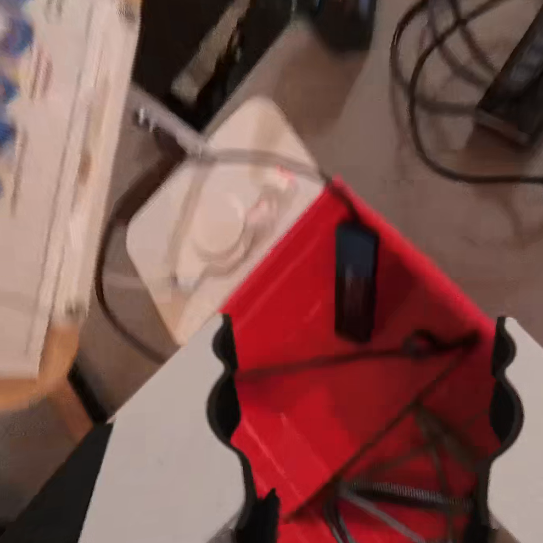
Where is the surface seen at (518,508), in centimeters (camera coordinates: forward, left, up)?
(5.9, -3.9, -3.8)

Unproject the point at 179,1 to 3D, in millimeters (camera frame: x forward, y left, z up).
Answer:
(544, 82, 261)

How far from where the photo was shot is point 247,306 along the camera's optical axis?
35.1 cm

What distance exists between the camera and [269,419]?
1.320 feet

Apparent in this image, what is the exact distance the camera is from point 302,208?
17.16 inches

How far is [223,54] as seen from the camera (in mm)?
549

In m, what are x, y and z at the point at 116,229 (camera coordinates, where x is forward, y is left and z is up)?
(0.568, 0.166, 0.036)

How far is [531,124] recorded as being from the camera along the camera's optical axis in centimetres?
31.9

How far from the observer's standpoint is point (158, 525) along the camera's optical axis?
2.67 inches

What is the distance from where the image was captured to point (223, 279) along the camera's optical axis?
47.2cm

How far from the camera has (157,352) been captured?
1.674 ft

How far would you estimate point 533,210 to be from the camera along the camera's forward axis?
1.070ft
